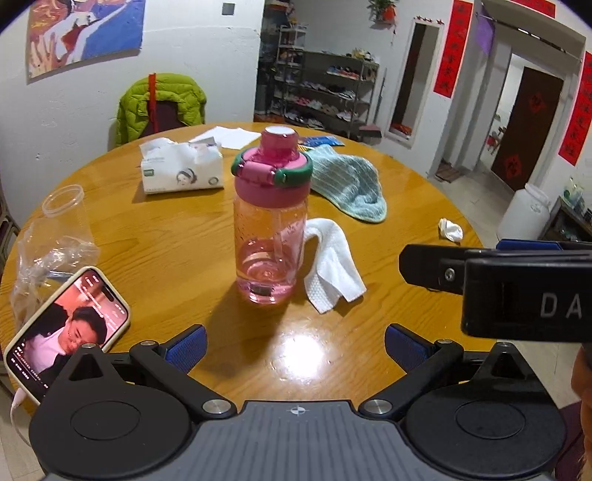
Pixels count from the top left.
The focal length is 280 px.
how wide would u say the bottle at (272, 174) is 6.7 centimetres
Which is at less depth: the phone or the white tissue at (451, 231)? the phone
